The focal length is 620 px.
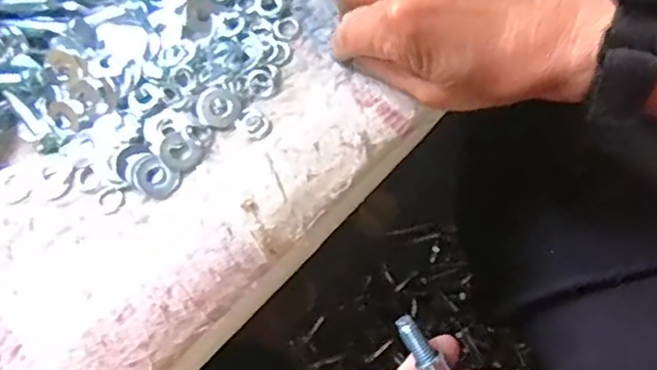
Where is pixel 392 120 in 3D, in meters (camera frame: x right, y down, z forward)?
(0.034, -0.033, 0.322)

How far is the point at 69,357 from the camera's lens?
292 millimetres

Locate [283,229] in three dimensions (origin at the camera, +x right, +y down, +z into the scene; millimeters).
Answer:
(-21, 22, 307)

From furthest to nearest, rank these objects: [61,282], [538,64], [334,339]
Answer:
[334,339] → [61,282] → [538,64]

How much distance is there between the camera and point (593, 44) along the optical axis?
0.256 metres

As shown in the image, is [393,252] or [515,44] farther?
[393,252]

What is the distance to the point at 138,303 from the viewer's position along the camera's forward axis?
297 mm

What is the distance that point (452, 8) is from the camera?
0.869ft

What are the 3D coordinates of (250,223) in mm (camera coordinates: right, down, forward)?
(-37, 19, 306)

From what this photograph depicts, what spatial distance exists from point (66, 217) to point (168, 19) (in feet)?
0.400

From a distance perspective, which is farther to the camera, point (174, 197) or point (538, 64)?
point (174, 197)

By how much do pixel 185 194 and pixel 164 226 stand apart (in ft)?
0.064

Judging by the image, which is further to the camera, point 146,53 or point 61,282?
point 146,53

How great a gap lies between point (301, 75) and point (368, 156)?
0.204 ft

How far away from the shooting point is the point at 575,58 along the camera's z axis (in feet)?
0.847

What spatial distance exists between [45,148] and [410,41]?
204 mm

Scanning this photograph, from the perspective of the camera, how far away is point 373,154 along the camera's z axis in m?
0.319

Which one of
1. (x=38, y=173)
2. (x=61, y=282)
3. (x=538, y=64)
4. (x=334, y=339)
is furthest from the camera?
(x=334, y=339)

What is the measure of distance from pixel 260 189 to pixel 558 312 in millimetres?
216

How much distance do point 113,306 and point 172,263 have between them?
0.108 feet

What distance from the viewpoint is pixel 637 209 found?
372 millimetres

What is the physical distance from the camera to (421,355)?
26.3 centimetres

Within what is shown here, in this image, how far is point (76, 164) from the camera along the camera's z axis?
13.35 inches
